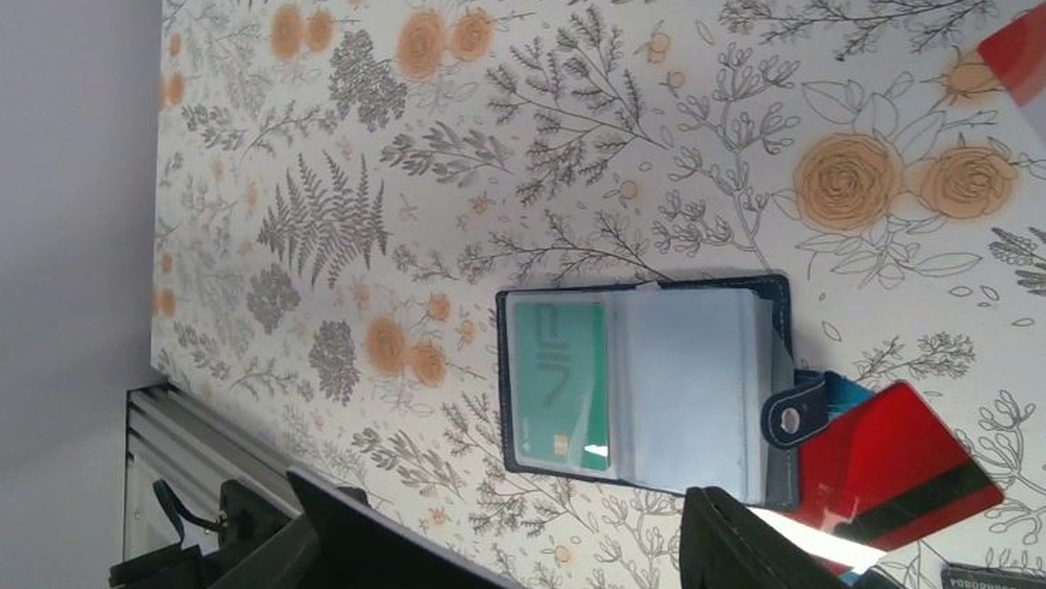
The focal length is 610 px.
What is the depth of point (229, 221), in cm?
51.9
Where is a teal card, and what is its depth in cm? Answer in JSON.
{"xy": [556, 334], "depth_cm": 31.6}
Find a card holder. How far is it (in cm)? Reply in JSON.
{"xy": [659, 400], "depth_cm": 28.6}
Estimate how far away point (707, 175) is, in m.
0.277
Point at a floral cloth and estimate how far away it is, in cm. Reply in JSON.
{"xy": [460, 127], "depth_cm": 36.1}
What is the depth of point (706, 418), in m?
0.273
